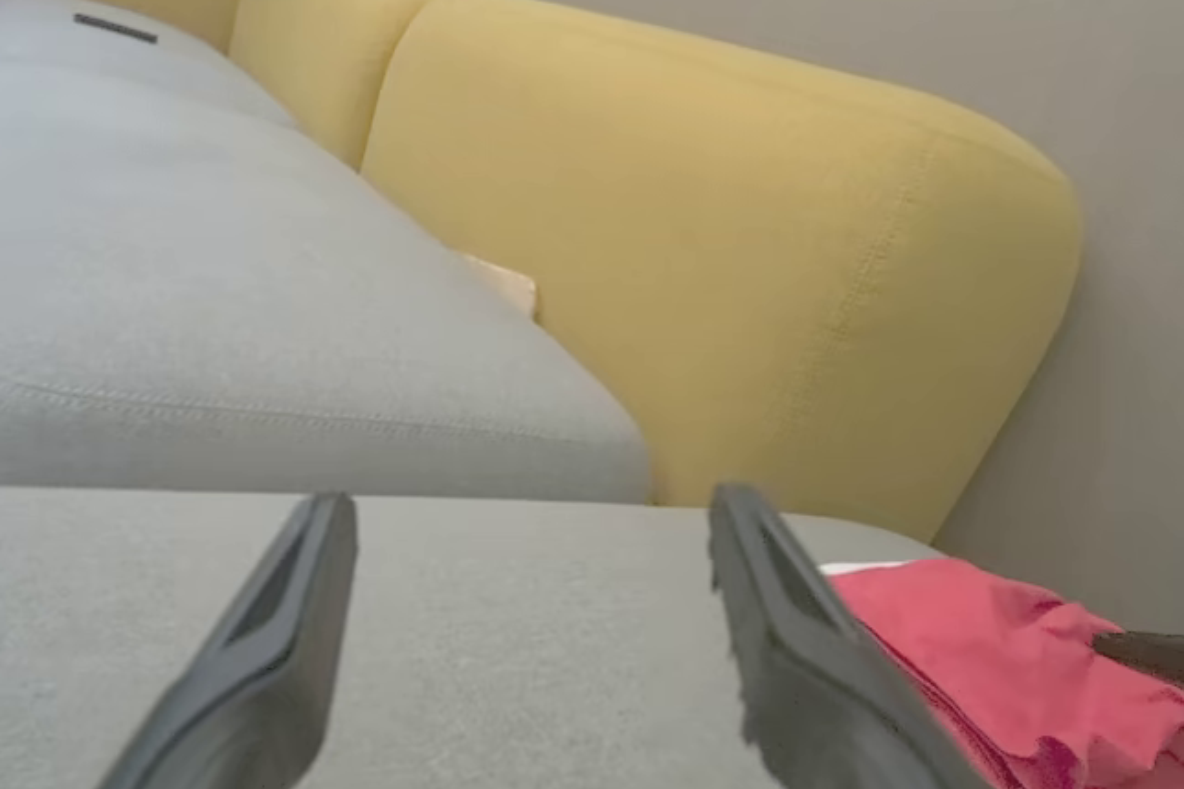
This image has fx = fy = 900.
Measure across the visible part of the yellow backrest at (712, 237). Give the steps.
Real size ≈ 42.4 cm
Edges: (655, 471), (758, 53)
Apparent size = √((758 - 655)² + (471 - 53)²) = 431 px
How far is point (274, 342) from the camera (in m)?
0.629
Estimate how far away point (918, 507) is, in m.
0.874
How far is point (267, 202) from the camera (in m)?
0.897
